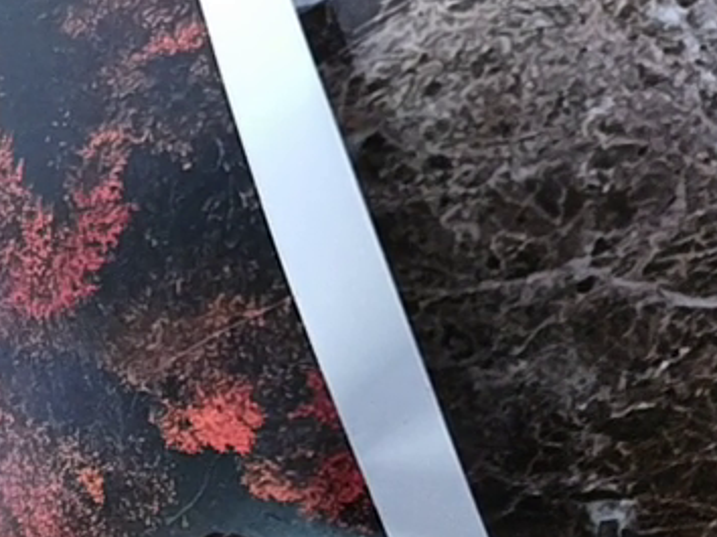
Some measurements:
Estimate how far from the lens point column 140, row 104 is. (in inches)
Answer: 4.8 inches
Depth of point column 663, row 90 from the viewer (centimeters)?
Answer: 9.0 centimeters
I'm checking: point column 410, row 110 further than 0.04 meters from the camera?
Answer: yep
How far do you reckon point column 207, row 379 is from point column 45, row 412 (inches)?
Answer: 1.9 inches
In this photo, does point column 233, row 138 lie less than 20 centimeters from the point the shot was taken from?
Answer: yep
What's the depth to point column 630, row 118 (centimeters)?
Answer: 9.2 centimeters
